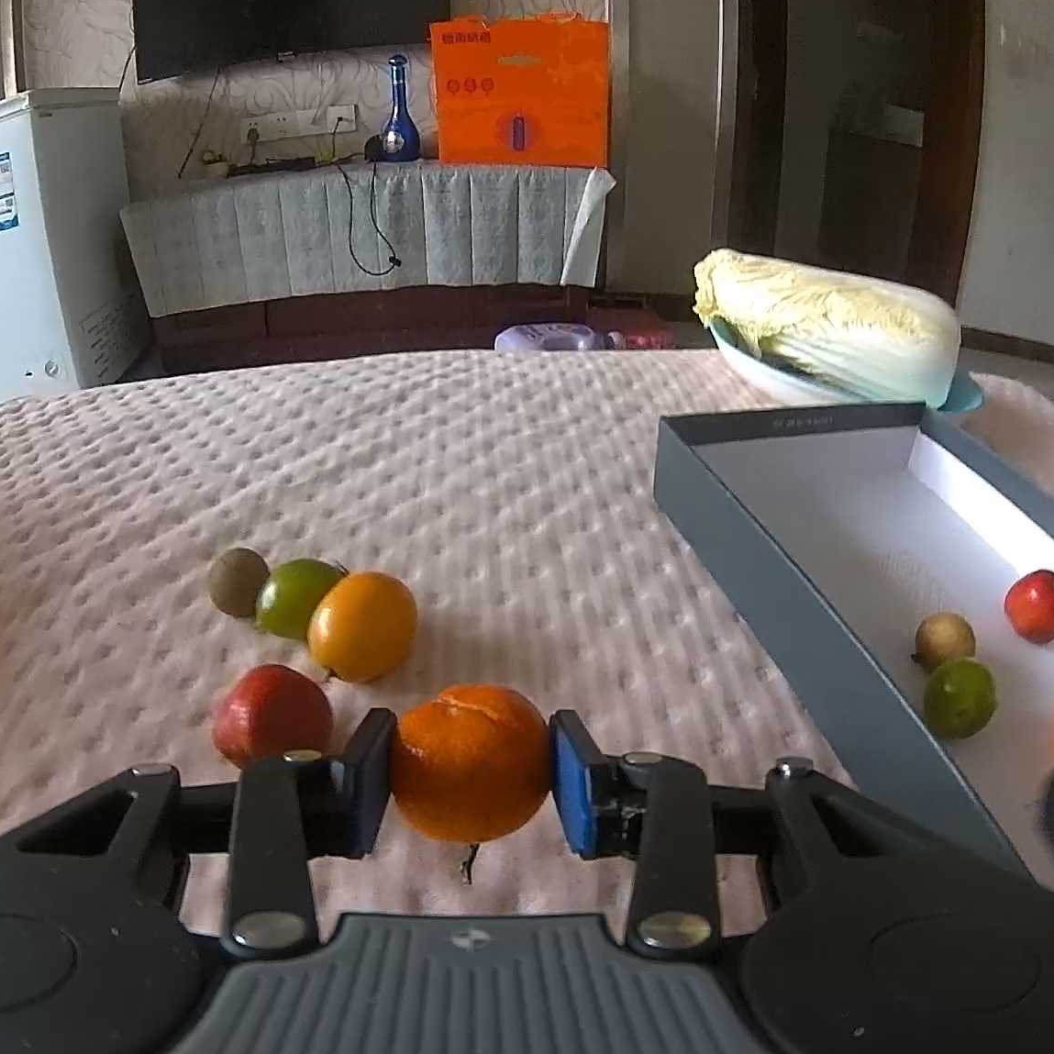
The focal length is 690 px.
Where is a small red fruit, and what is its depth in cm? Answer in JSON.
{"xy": [273, 713], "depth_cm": 18.1}
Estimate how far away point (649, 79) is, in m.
1.576
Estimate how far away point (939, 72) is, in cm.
155.8
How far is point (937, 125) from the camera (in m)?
1.704
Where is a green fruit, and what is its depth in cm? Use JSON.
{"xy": [961, 688], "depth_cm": 17.6}
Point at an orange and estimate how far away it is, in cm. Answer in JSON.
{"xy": [472, 754], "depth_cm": 13.2}
